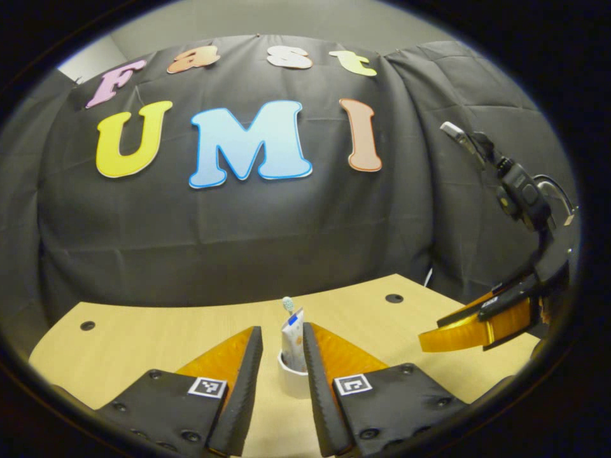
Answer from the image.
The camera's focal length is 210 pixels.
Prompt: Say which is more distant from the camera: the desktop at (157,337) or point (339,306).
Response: Point (339,306)

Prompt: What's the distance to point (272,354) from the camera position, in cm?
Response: 34.9 cm

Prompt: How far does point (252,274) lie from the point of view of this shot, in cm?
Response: 67.7 cm

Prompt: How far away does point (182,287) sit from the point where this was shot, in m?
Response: 0.593 m

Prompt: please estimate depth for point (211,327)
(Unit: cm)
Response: 42.9 cm

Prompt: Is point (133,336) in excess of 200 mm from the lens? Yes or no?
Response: Yes

